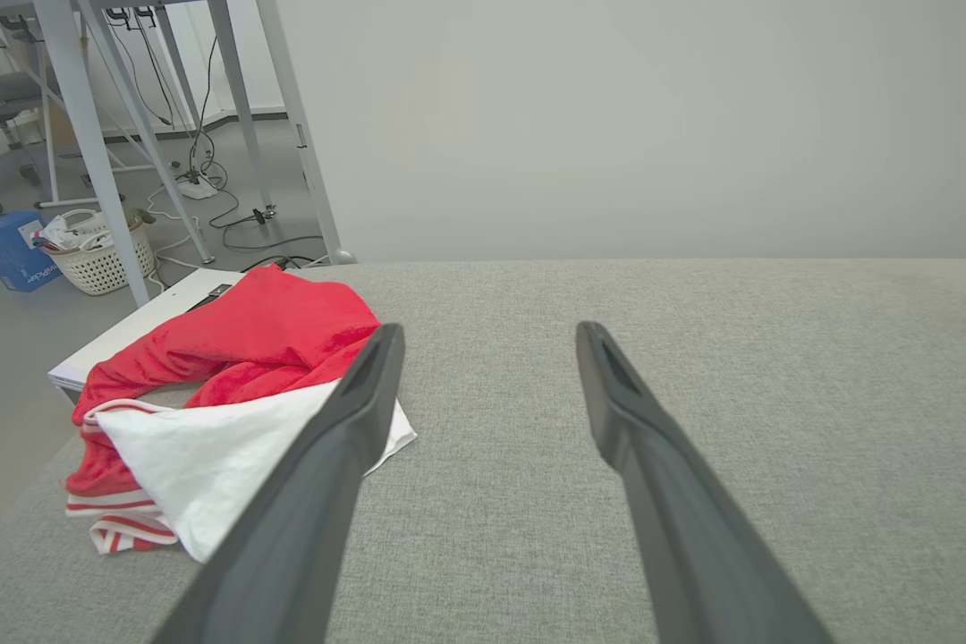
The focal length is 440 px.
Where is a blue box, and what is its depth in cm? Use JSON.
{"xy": [25, 266], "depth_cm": 121.3}
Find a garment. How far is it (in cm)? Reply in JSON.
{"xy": [271, 341], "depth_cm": 29.0}
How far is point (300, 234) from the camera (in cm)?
145.0
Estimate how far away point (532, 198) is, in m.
0.651
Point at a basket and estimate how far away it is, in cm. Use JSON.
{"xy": [92, 266], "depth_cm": 113.9}
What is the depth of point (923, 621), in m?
0.175
